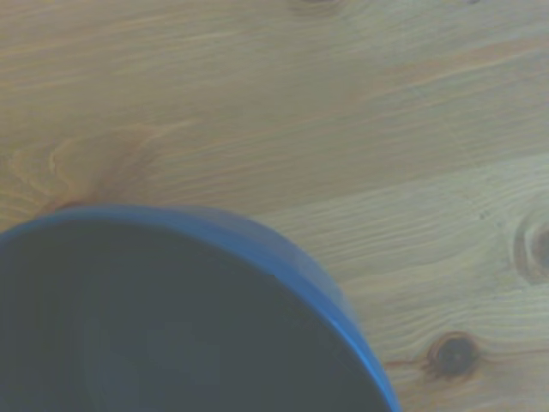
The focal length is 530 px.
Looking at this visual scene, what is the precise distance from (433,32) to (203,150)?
0.10m

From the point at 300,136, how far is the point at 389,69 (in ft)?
0.14

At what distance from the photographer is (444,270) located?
0.19m

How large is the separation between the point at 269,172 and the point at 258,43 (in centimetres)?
5.2

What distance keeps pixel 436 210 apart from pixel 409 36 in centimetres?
6.8

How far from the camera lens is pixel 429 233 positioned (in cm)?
19.5

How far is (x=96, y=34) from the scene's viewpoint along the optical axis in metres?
0.21

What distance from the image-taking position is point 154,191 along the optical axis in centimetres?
20.4

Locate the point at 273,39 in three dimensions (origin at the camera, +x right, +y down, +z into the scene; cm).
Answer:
(0.0, -6.7, 20.9)

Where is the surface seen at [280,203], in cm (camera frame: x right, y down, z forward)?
(0.3, -0.2, 20.0)

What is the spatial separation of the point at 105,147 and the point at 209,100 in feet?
0.15

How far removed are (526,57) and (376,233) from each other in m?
0.09

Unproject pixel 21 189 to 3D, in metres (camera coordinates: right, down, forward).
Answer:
(-0.098, -0.008, 0.208)

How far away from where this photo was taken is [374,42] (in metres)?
0.21

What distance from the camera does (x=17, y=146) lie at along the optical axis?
21.1 centimetres

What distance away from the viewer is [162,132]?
207 mm

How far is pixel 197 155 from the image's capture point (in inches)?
8.08

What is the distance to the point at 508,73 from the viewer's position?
0.20 meters
